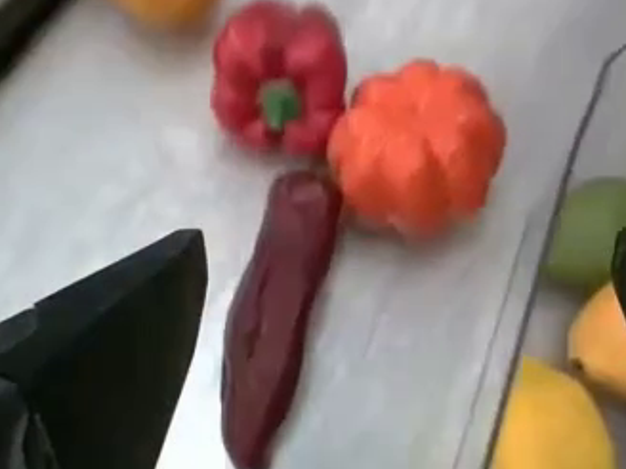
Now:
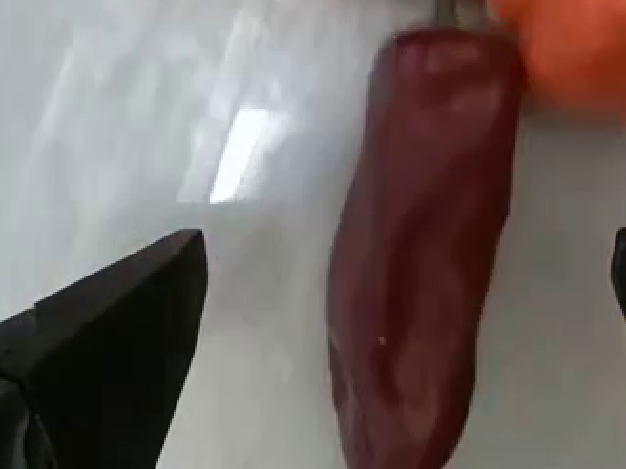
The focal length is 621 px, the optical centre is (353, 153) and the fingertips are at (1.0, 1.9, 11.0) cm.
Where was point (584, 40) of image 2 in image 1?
[361, 172]
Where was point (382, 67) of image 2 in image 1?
[271, 196]
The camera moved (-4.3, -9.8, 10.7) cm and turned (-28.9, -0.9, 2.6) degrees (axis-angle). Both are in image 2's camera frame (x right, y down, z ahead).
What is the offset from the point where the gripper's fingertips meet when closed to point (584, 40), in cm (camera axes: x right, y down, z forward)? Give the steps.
Match in image 1: (361, 172)
Lens distortion: small
With the camera's turn undone = (361, 172) rotated by (28.9, 0.9, -2.6) degrees = (366, -166)
Parallax in x = 366 - 584 = -218 px
Pixels from centre = 366 - 353 = 13 px
Depth = (focal length * move right - pixels from centre * move ahead) / parallax = (621 * (-4.3) - 13 * 10.7) / (-218) = (-2670.3 - 139.1) / (-218) = -2809.4 / (-218) = 12.9 cm
Right of the camera = (x - centre x) * depth / focal length = (584 - 353) * 12.9 / 621 = 4.8 cm
Down from the camera = (y - centre y) * depth / focal length = (40 - 153) * 12.9 / 621 = -2.3 cm
Offset = (right, down, depth) - fingertips = (4.8, -2.3, 12.9) - (1.0, 1.9, 11.0) = (3.8, -4.2, 1.9) cm
If I closed now, would that point be between the fingertips? no
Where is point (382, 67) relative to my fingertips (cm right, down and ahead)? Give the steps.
Match in image 1: (271, 196)
Lens distortion: small
With the camera's turn undone = (271, 196) rotated by (28.9, 0.9, -2.6) degrees = (268, -131)
Parallax in y = -131 - 67 = -198 px
Pixels from centre = -131 - 153 = -284 px
Depth = (focal length * move down - pixels from centre * move ahead) / parallax = (621 * (-9.8) - (-284) * 10.7) / (-198) = (-6085.8 - (-3038.8)) / (-198) = -3047 / (-198) = 15.4 cm
Right of the camera = (x - centre x) * depth / focal length = (382 - 353) * 15.4 / 621 = 0.7 cm
Down from the camera = (y - centre y) * depth / focal length = (67 - 153) * 15.4 / 621 = -2.1 cm
Offset = (right, down, depth) - fingertips = (0.7, -2.1, 15.4) - (1.0, 1.9, 11.0) = (-0.3, -4.0, 4.4) cm
If I closed now, would that point be between the fingertips? no
